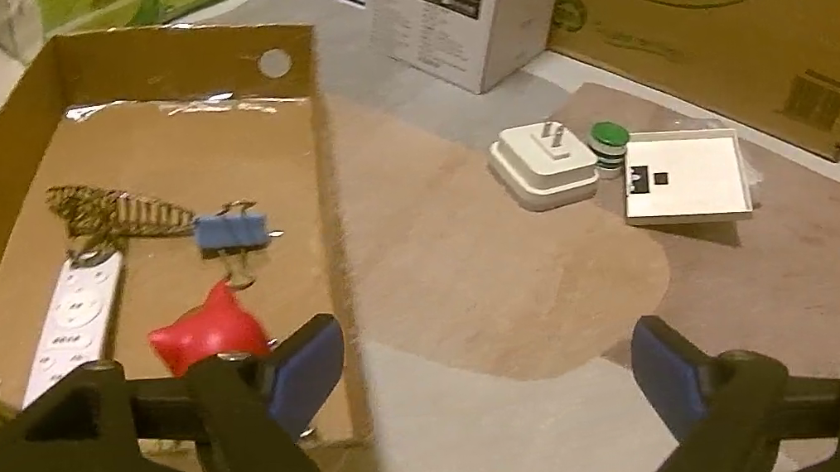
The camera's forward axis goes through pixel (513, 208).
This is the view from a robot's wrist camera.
Query: Suppose the camera sits at the origin with axes x forward, y left, z up. Where, in cm, is the white plug adapter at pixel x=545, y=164?
Result: [41.0, -3.7, 0.7]
